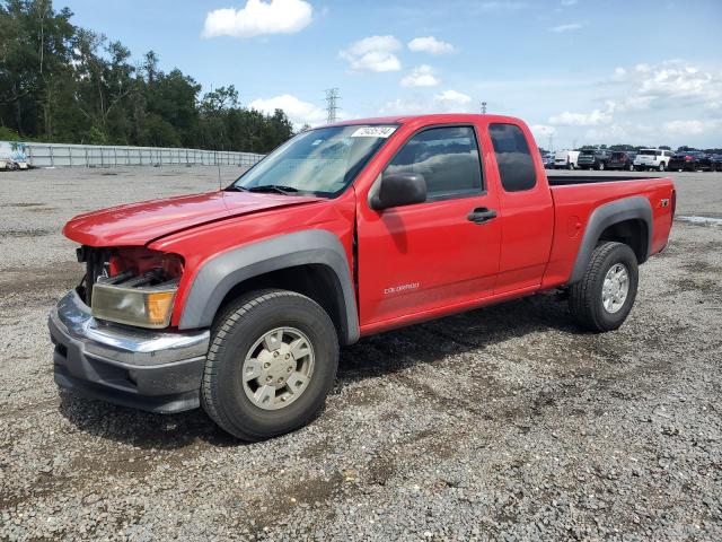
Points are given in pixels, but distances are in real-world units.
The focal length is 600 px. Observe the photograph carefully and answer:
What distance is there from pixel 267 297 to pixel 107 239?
2.84ft

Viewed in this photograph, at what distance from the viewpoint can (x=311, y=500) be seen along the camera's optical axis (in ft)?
9.16

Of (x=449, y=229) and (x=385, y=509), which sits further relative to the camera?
(x=449, y=229)

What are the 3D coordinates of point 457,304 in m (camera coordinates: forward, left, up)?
(4.16, -0.67, -0.23)

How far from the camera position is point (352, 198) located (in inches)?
140

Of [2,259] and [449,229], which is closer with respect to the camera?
[449,229]

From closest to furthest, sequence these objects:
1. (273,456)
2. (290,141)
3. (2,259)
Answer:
(273,456) < (290,141) < (2,259)

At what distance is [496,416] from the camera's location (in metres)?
3.64

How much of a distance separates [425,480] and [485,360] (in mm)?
1780

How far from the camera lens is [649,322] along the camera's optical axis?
5.61m

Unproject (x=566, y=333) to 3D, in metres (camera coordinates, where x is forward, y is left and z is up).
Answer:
(5.30, -1.84, -0.56)

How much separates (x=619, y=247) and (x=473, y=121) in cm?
187

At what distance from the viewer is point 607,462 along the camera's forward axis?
3.12 m

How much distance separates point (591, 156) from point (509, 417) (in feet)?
135

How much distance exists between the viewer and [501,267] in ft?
14.2

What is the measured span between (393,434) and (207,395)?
1.08 meters

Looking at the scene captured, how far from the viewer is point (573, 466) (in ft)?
10.1

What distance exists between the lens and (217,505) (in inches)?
108

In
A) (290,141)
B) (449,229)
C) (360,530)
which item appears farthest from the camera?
(290,141)

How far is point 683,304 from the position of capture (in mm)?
6246

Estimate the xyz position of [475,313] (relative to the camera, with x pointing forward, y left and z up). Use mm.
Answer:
(5801, -1116, -412)

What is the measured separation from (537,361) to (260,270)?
248 cm

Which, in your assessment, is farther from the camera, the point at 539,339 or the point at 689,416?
the point at 539,339
